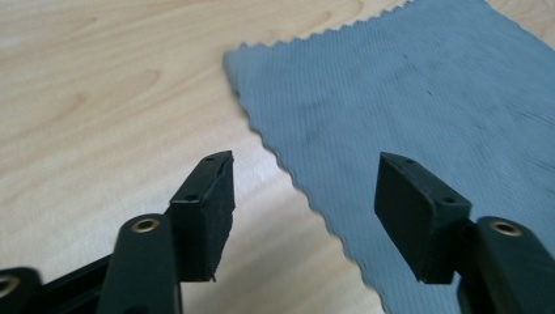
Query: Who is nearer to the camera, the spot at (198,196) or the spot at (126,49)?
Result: spot at (198,196)
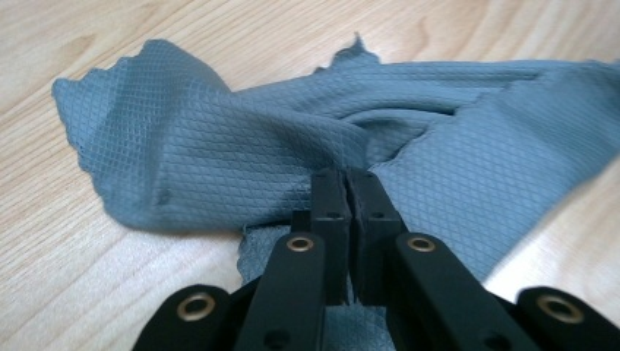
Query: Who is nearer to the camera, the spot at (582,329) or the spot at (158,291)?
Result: spot at (582,329)
